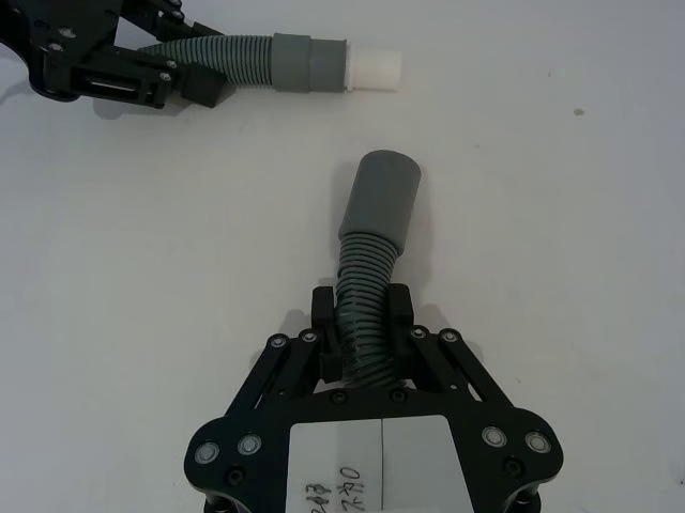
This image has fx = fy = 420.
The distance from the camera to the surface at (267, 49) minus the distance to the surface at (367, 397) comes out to eighty-four millimetres.
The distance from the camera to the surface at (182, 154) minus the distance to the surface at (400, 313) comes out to fifty-four millimetres.
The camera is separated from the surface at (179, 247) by one hundred ninety-seven millimetres.
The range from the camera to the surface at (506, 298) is one hundred eighty-seven millimetres.
